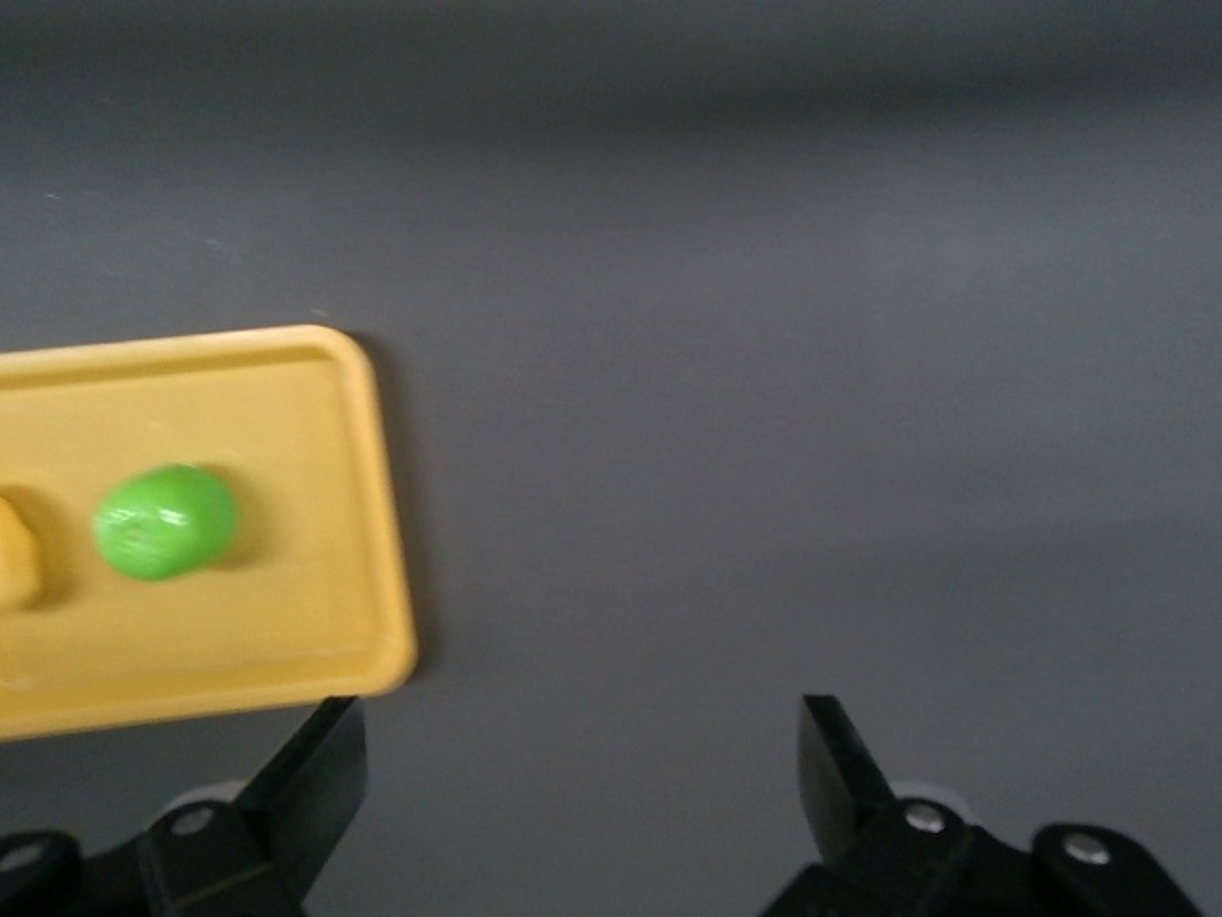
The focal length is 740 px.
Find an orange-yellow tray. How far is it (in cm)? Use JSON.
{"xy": [298, 619], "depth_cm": 54.2}
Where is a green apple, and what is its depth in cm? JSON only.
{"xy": [167, 520], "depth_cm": 46.8}
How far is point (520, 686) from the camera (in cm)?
56.6
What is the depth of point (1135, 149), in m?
0.54
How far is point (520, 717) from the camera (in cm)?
57.0
